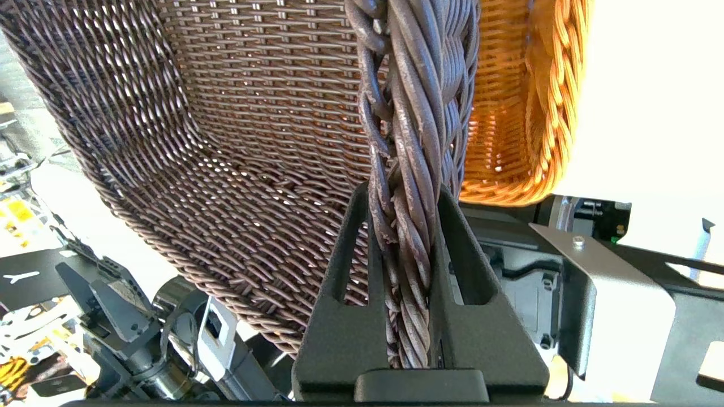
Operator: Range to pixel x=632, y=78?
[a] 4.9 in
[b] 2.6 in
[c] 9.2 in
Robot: c
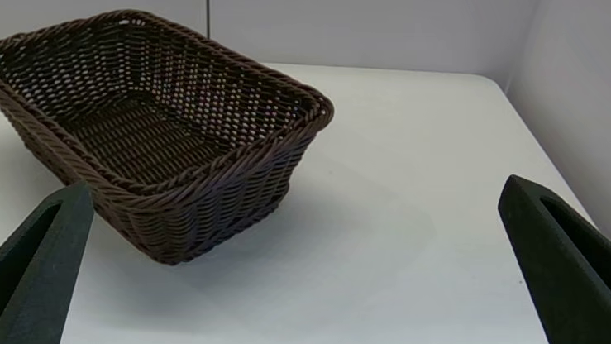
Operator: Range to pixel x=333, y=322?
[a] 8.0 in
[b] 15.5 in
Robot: b
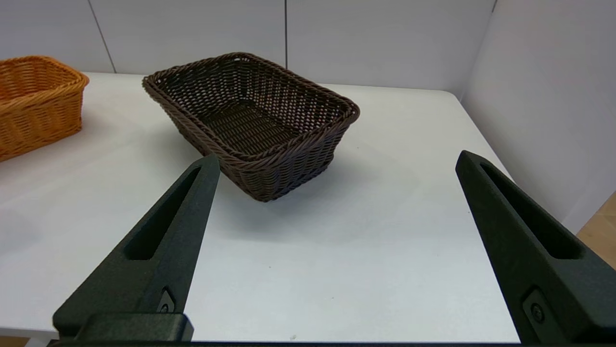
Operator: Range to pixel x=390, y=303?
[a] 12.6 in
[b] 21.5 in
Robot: a
